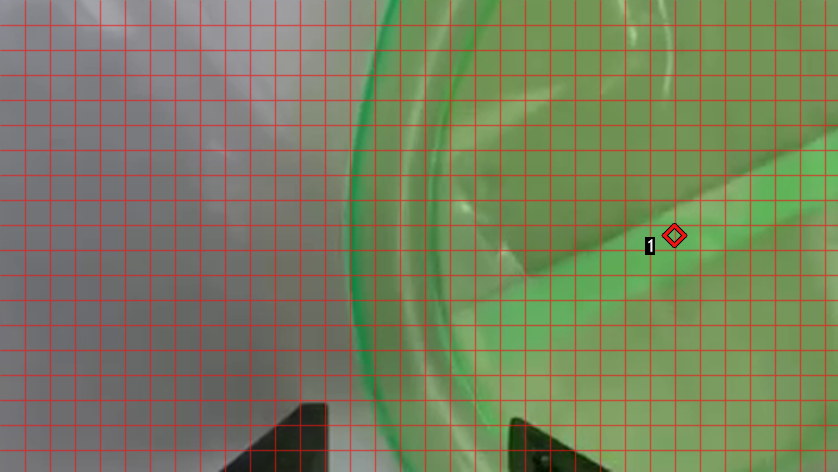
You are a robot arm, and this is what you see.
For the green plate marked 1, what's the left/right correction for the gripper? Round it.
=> About 5 centimeters to the right, I think.
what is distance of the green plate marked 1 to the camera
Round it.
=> About 14 centimeters from the camera.
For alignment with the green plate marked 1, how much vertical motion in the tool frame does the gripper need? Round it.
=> About 2 centimeters up.
